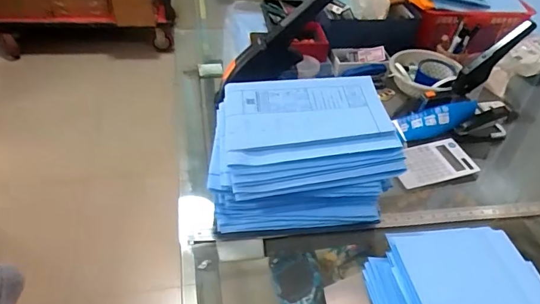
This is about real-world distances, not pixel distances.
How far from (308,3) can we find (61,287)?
6.276 feet

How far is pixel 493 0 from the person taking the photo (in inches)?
48.88

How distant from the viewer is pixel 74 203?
2213 mm

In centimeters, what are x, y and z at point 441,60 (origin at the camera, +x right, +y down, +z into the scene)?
(46.2, -24.7, 113.5)

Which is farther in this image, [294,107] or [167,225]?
[167,225]

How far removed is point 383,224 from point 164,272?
1552 mm

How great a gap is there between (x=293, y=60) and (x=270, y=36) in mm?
79

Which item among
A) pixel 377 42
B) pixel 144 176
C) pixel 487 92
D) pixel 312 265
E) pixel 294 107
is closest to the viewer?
pixel 294 107

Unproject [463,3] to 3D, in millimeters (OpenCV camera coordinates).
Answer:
(560, -429, 1215)

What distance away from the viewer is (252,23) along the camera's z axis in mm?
1359

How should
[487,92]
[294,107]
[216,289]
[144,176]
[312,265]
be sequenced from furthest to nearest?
[144,176], [312,265], [487,92], [294,107], [216,289]

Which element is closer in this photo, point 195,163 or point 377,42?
point 195,163

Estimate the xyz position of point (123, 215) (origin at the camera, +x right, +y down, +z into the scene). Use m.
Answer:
(-0.708, 0.310, 2.158)

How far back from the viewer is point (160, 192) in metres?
2.058

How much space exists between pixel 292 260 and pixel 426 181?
0.859 metres

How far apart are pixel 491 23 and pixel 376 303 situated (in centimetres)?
94.2

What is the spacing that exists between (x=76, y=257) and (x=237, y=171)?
1.777m

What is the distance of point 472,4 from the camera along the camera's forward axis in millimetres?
1220

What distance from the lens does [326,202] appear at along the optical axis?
2.499ft

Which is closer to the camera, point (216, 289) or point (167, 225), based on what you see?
point (216, 289)

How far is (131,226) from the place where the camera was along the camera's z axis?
215.1cm

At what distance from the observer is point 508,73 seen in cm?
115.4

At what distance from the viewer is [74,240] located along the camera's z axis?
219.9 centimetres
